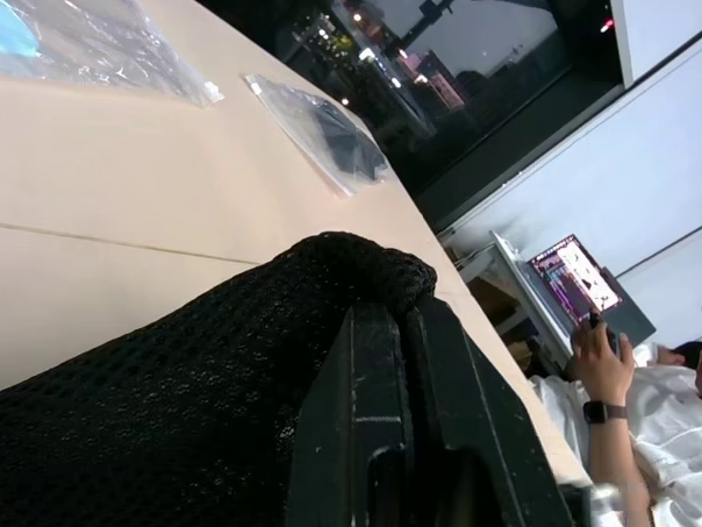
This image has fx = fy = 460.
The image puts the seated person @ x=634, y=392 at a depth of 0.894m.
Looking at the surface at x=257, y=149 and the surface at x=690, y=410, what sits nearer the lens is the surface at x=257, y=149.
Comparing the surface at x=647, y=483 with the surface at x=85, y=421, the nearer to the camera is the surface at x=85, y=421.
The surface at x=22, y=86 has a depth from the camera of 0.243m.
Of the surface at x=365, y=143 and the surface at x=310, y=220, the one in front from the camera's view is the surface at x=310, y=220.
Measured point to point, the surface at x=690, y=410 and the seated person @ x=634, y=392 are 0.093m apart.
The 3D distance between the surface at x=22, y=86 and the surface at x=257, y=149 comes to 0.207m.
